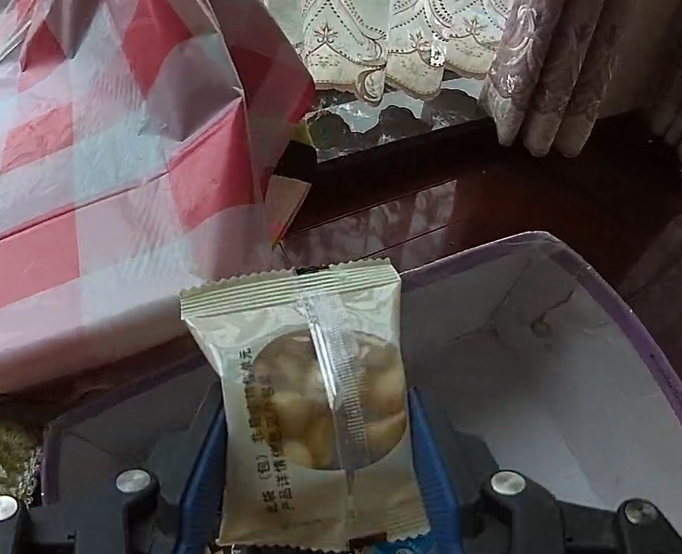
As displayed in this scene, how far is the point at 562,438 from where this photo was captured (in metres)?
0.296

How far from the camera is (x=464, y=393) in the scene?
310 millimetres

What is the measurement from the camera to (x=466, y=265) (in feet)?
0.816

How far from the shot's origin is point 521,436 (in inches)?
11.66

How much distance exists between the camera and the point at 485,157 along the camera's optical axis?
3.910ft

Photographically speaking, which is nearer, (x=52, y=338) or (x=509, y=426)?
(x=52, y=338)

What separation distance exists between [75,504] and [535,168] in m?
1.358

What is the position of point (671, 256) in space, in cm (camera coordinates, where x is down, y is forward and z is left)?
(-5.9, 111.5, -98.3)

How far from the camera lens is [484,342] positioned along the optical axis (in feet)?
1.099

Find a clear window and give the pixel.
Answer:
[309,403]

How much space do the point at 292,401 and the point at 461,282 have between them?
0.579ft

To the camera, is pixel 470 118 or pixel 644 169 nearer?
pixel 470 118

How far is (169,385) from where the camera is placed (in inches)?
8.35

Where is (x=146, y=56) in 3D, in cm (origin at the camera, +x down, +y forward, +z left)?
(-13.4, 23.9, 11.7)

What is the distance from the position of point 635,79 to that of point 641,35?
0.189m

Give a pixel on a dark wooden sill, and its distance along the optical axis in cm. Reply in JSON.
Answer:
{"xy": [579, 201], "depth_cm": 118.2}

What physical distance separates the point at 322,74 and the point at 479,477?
1.020m

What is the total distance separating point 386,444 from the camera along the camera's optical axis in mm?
106

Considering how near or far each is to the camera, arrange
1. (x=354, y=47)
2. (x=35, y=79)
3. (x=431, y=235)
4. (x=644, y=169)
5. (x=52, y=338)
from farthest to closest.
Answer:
(x=644, y=169) → (x=431, y=235) → (x=354, y=47) → (x=35, y=79) → (x=52, y=338)
